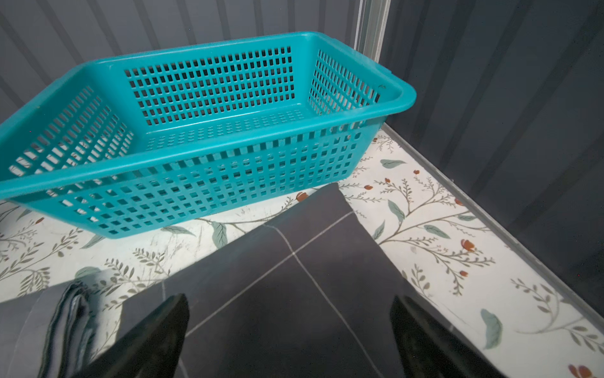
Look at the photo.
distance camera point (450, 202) about 24.9 cm
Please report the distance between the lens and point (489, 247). about 21.3 cm
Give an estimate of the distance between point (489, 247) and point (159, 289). about 30.7 cm
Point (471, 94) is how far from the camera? about 28.5 cm
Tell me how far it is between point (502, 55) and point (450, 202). about 16.2 cm
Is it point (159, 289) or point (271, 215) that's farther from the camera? point (271, 215)
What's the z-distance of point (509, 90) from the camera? about 24.4 cm
